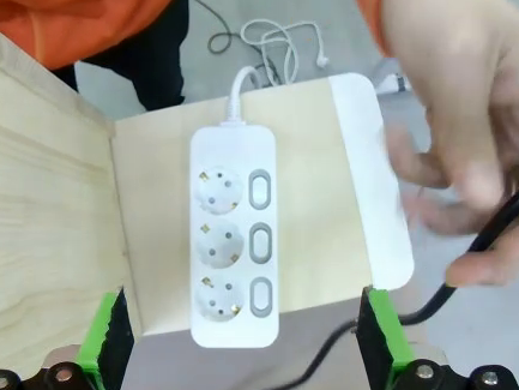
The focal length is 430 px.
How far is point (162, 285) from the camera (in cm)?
37.0
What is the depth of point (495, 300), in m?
1.271
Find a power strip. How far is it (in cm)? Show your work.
Pixel: (233, 157)
Opposite edges: (232, 125), (235, 347)
Apparent size = √((235 − 232)² + (347 − 125)²) = 222 px
Actual size ≈ 17.6 cm
Depth = focal length × actual size ÷ apparent size = 430 × 17.6 ÷ 222 = 34.1 cm
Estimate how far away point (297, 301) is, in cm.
36.6
